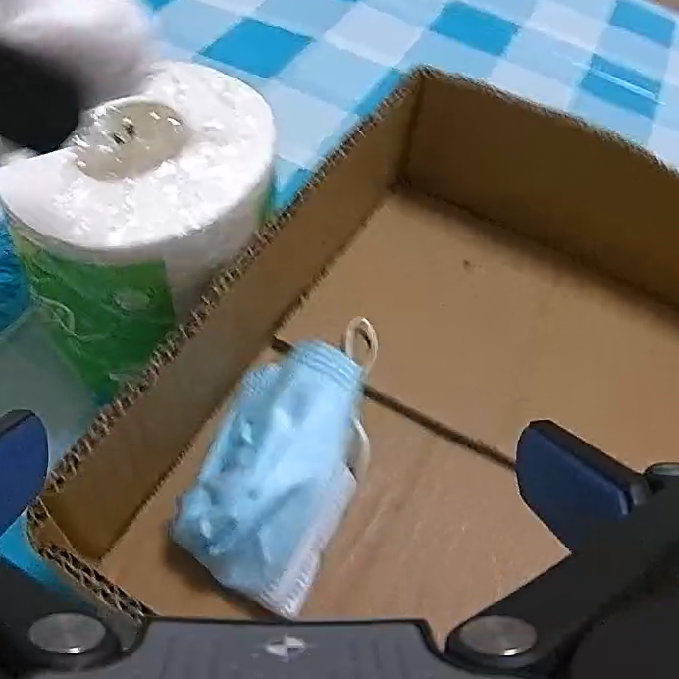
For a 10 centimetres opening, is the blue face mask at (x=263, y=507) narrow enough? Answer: yes
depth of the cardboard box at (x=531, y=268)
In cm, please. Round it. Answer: 32
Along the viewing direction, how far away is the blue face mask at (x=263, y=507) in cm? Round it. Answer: 21
